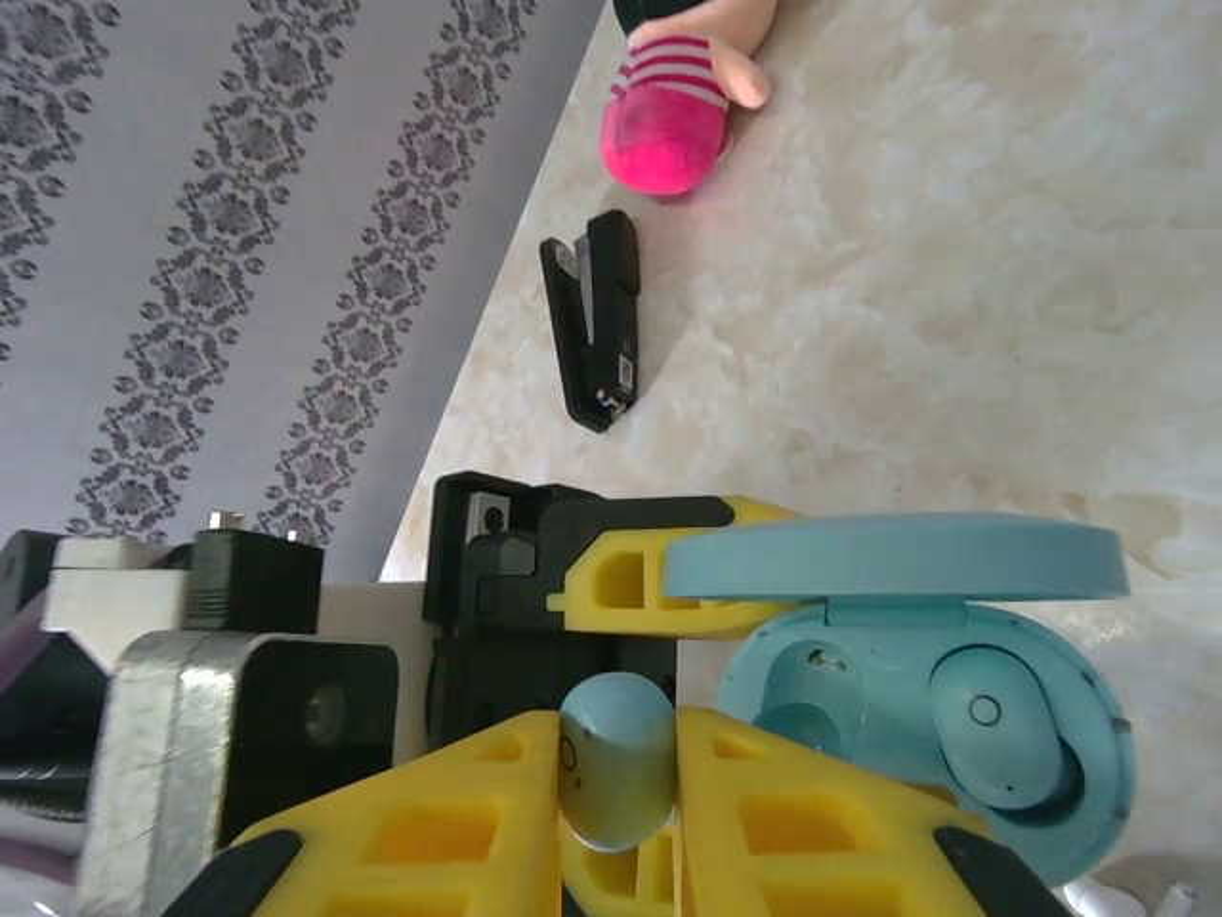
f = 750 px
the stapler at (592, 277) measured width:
0.056 metres
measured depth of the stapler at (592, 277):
0.506 metres
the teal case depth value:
0.111 metres
